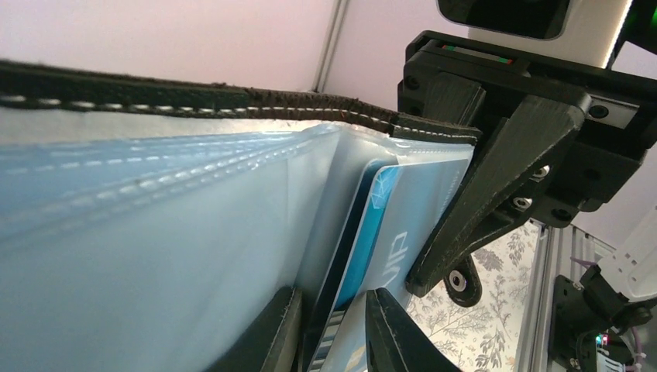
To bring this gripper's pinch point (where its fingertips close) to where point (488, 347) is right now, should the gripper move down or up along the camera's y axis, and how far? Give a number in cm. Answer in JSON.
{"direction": "down", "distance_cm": 21.7}

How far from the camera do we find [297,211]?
7.7 cm

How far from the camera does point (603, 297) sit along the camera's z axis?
1.651 ft

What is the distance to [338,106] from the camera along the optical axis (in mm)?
72

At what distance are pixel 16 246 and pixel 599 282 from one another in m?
0.666

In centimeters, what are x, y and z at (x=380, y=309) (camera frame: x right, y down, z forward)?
(1.2, 2.9, 7.9)

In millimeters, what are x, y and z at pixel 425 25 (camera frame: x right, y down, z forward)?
(225, -375, 782)

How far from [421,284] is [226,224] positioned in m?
0.077

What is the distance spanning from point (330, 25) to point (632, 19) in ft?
2.681

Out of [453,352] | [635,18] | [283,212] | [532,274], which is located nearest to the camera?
[283,212]

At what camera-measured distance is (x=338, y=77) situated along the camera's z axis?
97.1 centimetres

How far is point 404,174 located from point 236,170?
4.1 centimetres

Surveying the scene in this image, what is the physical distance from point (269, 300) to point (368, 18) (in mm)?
894

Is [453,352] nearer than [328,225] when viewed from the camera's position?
No

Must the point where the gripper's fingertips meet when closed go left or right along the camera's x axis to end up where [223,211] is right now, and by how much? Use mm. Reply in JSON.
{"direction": "left", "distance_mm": 22}

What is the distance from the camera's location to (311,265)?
84 millimetres

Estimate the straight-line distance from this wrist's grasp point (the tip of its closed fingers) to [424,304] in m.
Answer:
0.496

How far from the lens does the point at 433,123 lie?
92 millimetres

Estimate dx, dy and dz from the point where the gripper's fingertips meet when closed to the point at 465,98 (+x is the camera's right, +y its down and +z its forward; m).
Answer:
(0.051, -0.068, 0.035)

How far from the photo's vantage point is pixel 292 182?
0.236 ft

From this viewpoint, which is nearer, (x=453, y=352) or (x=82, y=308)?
(x=82, y=308)

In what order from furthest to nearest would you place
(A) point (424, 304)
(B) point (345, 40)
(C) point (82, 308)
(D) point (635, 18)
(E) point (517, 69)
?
(B) point (345, 40), (A) point (424, 304), (D) point (635, 18), (E) point (517, 69), (C) point (82, 308)

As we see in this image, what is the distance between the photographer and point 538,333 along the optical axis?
0.558 meters

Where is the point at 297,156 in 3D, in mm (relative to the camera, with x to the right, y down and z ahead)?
(-7, -6, 70)

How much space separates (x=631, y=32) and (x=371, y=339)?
20.3cm

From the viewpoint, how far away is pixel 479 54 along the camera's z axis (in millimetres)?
144

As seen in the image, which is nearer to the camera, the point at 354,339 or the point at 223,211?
the point at 223,211
